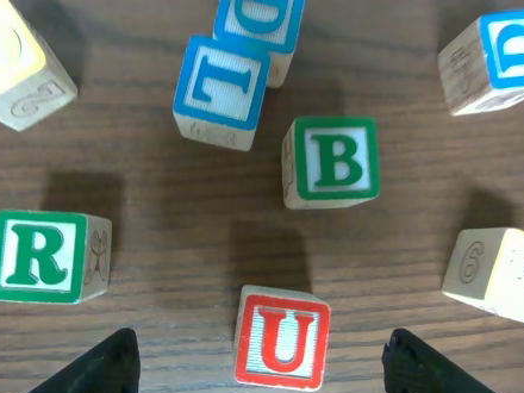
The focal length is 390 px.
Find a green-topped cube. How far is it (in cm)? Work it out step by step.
Location: (50, 245)
Edges: (47, 303), (52, 212)
Size in pixels = √((52 − 47)² + (303 − 212)²) = 91 px
True size ≈ 3.0 cm
Distance = focal length × true size / size in pixels = 390 × 3.0 / 91 = 12.9 cm
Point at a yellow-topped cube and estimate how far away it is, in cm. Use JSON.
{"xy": [2, 66], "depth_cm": 12.9}
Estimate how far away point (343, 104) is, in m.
0.17
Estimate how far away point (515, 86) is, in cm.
14.5
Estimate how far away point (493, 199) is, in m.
0.17
